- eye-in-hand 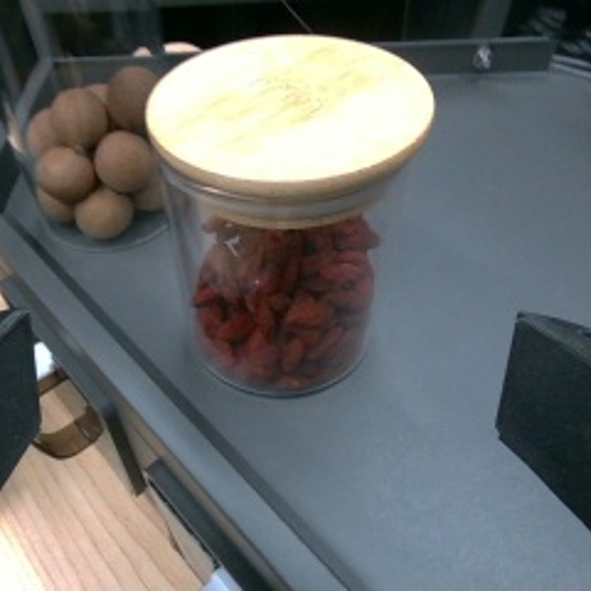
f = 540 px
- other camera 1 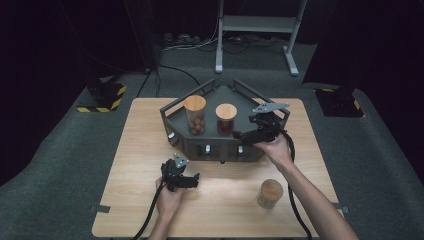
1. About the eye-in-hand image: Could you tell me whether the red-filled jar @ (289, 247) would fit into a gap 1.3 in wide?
no
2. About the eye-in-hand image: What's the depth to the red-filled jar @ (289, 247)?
~4.9 in
